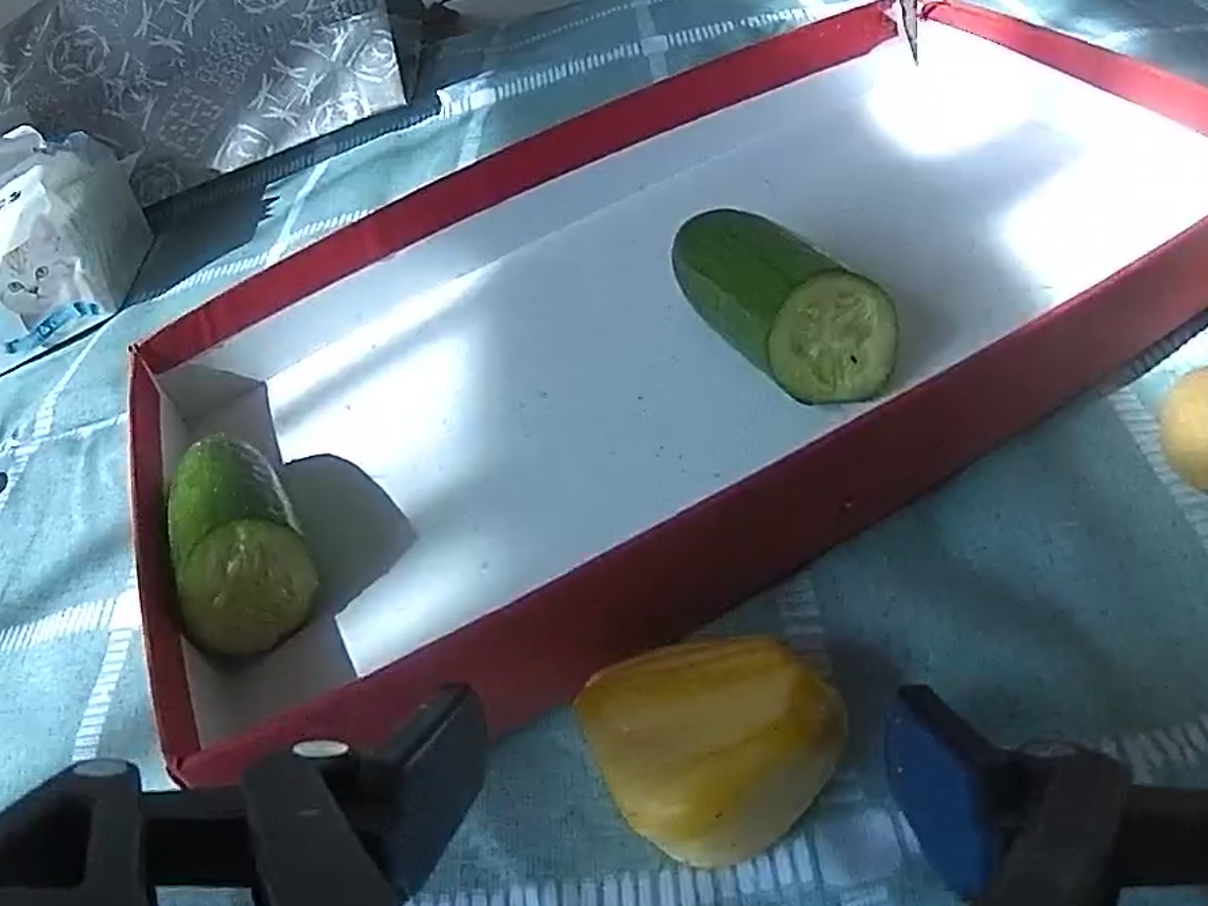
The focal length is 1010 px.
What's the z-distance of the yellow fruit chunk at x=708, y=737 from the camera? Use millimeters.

152

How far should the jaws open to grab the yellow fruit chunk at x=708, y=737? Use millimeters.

39

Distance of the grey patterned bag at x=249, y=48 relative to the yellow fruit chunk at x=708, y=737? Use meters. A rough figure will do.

0.47

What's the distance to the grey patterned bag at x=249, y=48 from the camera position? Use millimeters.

467

